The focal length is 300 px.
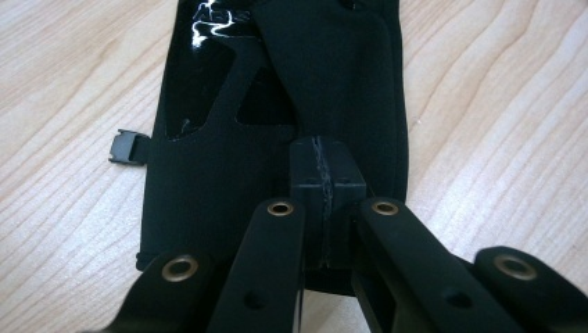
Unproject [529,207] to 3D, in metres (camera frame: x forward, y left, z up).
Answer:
(0.117, -0.092, -0.016)

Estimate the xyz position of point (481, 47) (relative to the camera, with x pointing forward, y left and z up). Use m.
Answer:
(0.137, -0.086, 0.055)

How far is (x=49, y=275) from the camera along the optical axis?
0.353 feet

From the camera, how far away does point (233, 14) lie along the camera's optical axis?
12.6 centimetres

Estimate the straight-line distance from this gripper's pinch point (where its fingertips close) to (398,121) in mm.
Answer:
41

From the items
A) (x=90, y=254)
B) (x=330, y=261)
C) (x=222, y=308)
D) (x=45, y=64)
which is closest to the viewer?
(x=222, y=308)

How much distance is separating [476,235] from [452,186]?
2.0 cm

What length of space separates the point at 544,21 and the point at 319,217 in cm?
15.0

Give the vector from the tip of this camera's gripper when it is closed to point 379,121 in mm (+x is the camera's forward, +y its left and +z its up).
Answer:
(2, -22, 19)

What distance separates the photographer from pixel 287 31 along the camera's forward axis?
12.4 centimetres

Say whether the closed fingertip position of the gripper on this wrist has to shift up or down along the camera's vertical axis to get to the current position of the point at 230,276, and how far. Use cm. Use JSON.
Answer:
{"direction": "down", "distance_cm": 1.8}

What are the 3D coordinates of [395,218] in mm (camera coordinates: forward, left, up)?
(71, -24, -12)

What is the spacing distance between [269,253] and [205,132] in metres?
0.06

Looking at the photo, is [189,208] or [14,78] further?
[14,78]

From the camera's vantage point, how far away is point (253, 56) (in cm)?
12.2

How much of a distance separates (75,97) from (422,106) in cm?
14.8

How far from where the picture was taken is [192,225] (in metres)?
0.10

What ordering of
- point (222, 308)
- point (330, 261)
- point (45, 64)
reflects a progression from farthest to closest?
1. point (45, 64)
2. point (330, 261)
3. point (222, 308)

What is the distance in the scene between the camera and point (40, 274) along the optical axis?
0.11 metres

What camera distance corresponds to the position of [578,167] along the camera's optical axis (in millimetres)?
122

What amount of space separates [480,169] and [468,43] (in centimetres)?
6.1

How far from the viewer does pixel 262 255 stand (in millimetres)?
60

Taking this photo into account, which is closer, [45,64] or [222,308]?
[222,308]

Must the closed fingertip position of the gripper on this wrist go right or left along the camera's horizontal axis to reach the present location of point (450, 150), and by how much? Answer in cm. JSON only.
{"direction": "right", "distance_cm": 5.4}

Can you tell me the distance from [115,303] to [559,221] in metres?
0.17

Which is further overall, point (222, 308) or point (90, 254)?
point (90, 254)

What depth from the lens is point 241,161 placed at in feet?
0.35
